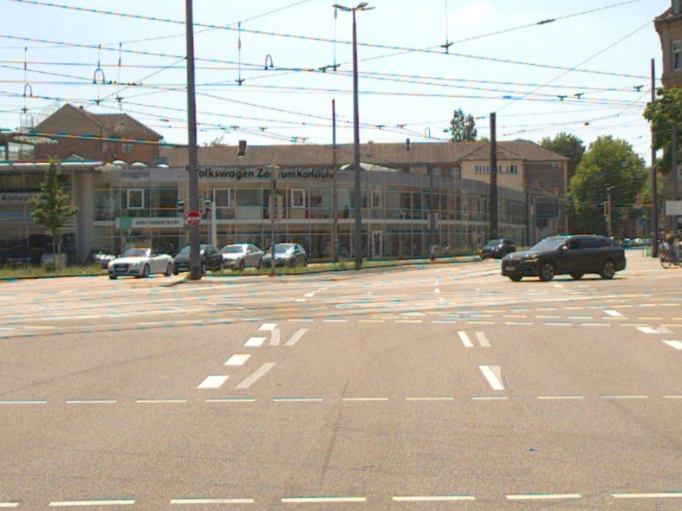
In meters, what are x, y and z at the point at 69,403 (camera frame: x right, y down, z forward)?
(-2.73, 1.42, 14.26)

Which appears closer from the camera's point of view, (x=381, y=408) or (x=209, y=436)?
(x=209, y=436)

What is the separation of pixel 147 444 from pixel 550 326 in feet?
50.2

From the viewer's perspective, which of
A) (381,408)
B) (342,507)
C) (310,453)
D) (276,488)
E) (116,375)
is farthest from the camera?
(116,375)

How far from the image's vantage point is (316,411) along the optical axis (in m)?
13.4

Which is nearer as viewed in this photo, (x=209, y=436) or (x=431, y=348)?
(x=209, y=436)

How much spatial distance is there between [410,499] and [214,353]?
11810 mm

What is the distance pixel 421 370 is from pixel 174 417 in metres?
5.46

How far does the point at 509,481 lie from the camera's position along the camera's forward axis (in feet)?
30.6

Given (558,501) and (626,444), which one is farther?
(626,444)

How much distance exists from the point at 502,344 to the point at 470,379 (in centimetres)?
529

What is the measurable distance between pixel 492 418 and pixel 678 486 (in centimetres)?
385

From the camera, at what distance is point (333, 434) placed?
38.4ft

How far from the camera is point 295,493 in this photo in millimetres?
8863

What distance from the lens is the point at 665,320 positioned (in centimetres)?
2717

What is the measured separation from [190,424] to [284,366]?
5966 mm

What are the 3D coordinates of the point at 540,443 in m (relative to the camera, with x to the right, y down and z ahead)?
(1.60, 1.43, 11.18)

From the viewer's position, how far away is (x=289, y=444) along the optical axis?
11.1m

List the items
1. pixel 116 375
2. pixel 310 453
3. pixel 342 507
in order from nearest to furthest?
pixel 342 507
pixel 310 453
pixel 116 375

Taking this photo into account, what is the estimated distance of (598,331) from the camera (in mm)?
24244

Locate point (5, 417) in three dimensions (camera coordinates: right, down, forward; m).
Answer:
(-3.08, 1.41, 12.98)

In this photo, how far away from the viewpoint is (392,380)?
1648 centimetres

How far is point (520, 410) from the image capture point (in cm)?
1351
